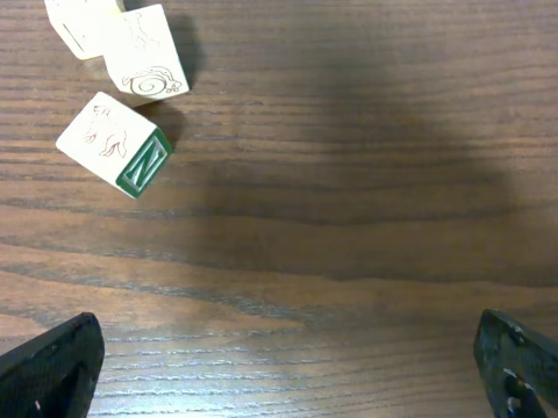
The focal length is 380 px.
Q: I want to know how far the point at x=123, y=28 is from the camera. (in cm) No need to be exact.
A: I'd estimate 17 cm.
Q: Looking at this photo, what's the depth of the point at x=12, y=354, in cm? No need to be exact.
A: The point at x=12, y=354 sits about 7 cm away.
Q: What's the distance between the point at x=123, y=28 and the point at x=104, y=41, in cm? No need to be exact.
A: It comes to 1 cm.
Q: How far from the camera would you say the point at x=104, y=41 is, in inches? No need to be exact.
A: The camera is 6 in from the point at x=104, y=41.
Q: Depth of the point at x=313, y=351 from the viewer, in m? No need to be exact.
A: I'd estimate 0.17 m.
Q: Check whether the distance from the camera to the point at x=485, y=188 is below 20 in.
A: yep
